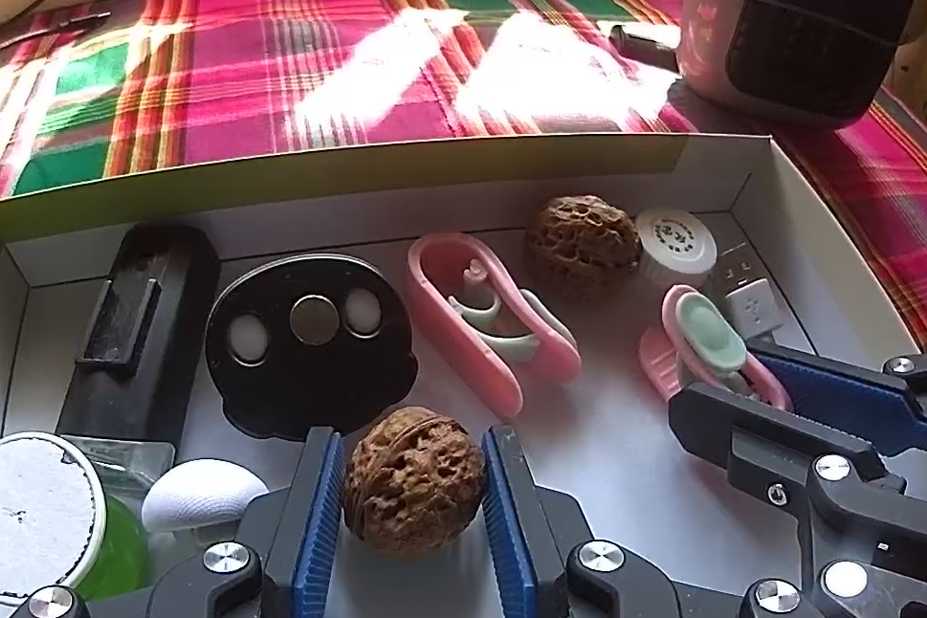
Which is it for the bright checked cloth at pixel (364, 26) to reach the walnut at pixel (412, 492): farther from the camera, or closer to it?
Answer:
Closer.
To head to the bright checked cloth at pixel (364, 26), should the walnut move down or up in the image?
Answer:
Up.
Would the walnut be narrow enough to fit between fingers spread 56 mm apart? Write 1 for yes and 0 for no.
Answer:
1
